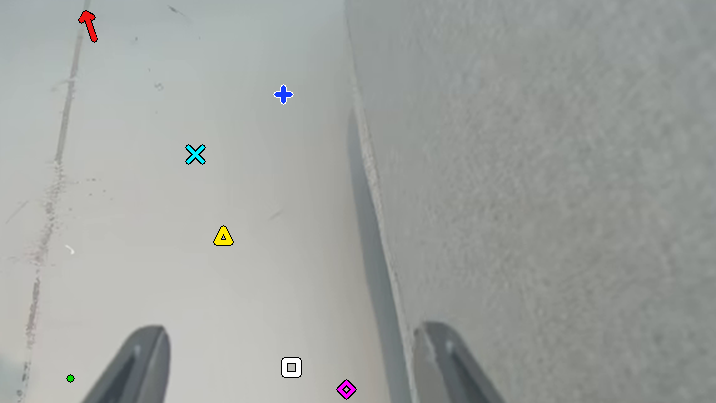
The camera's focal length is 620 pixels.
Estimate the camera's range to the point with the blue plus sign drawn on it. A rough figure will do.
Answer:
About 50 cm.
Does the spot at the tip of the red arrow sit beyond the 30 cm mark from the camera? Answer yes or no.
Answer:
yes
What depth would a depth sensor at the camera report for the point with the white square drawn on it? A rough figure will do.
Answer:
36 cm from the camera.
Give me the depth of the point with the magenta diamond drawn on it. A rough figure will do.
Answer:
Maybe 36 cm.
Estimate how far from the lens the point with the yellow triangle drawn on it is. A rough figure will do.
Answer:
About 41 cm.
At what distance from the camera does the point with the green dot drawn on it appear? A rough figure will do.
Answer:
It's 35 cm away.
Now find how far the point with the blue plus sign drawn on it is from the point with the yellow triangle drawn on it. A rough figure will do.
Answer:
My estimate is 14 cm.
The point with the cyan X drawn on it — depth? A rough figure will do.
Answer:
It's roughly 46 cm from the lens.
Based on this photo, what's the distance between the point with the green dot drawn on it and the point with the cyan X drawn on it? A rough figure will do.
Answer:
That's roughly 19 cm.
